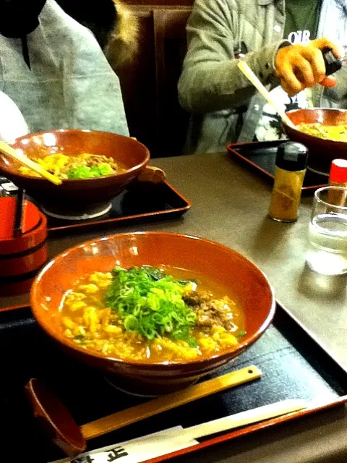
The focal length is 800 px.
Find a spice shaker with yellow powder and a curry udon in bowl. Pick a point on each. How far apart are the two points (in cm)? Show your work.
Spice shaker with yellow powder: pixel (288, 181), depth: about 99.0 cm
Curry udon in bowl: pixel (152, 306), depth: about 70.4 cm
Gap across the image: about 20.5 cm
Depth gap = 99.0 - 70.4 = 28.6 cm
Straight-line distance = sqrt(gap across the image^2 + depth gap^2) = sqrt(20.5^2 + 28.6^2) = 35.2 cm
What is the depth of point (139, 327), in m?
0.70
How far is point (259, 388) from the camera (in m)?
0.70
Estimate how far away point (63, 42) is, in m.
1.47
